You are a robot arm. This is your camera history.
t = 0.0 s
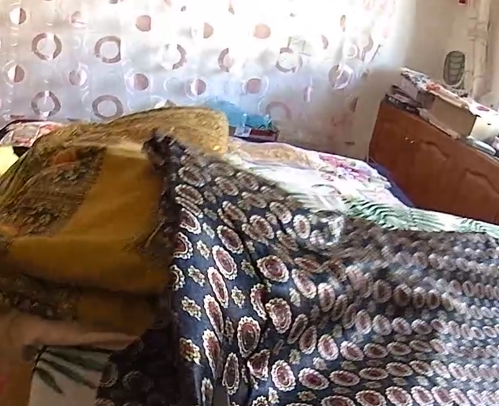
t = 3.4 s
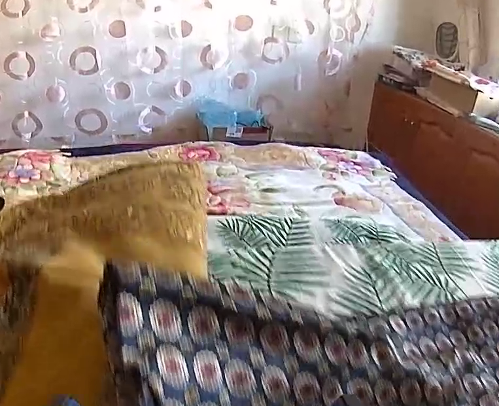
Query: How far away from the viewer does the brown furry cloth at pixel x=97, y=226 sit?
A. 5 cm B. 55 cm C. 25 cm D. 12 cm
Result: C. 25 cm
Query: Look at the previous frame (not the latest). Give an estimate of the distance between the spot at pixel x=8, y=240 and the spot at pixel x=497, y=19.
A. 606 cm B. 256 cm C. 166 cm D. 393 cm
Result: B. 256 cm
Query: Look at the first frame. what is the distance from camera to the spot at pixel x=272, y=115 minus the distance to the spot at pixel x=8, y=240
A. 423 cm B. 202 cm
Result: B. 202 cm
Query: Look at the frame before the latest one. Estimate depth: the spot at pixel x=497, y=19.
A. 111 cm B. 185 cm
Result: B. 185 cm
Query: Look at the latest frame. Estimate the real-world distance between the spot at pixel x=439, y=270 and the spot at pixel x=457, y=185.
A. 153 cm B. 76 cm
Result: A. 153 cm
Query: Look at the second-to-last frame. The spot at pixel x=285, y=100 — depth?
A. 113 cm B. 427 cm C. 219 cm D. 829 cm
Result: C. 219 cm
